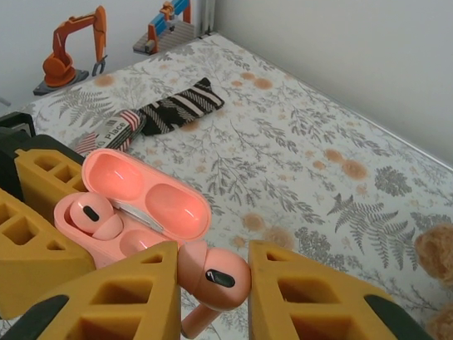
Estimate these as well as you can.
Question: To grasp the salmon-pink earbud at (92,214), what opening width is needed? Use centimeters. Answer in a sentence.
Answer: The salmon-pink earbud at (92,214) is approximately 1.4 cm in width.

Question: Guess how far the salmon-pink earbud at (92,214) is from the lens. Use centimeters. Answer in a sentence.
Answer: The z-distance from the camera to the salmon-pink earbud at (92,214) is 12.7 cm.

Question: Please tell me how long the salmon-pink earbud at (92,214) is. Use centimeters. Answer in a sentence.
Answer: The span of the salmon-pink earbud at (92,214) along its longest direction is 2.1 cm.

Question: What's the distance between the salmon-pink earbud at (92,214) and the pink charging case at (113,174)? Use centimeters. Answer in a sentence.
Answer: distance from the salmon-pink earbud at (92,214) to the pink charging case at (113,174) is roughly 2.1 cm

